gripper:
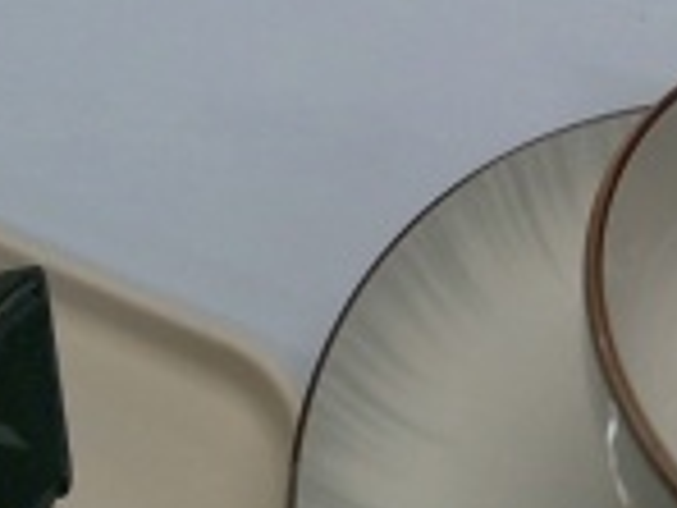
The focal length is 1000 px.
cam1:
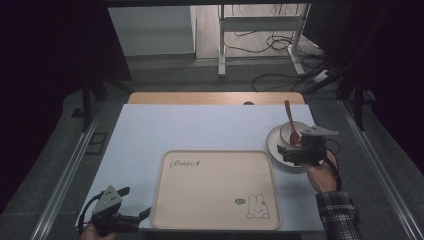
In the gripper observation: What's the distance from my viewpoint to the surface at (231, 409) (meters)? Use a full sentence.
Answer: The surface at (231, 409) appears at a camera distance of 0.215 m.
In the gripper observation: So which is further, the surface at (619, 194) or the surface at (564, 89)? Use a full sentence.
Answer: Out of the surface at (619, 194) and the surface at (564, 89), the one further from the camera is the surface at (564, 89).
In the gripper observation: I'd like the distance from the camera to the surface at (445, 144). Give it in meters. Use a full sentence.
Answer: The range from the camera to the surface at (445, 144) is 0.259 m.
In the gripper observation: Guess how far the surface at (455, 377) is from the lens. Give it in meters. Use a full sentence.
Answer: In camera coordinates, the surface at (455, 377) has a depth of 0.202 m.
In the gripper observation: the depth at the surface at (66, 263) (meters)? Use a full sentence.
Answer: The camera sees the surface at (66, 263) at a depth of 0.232 m.
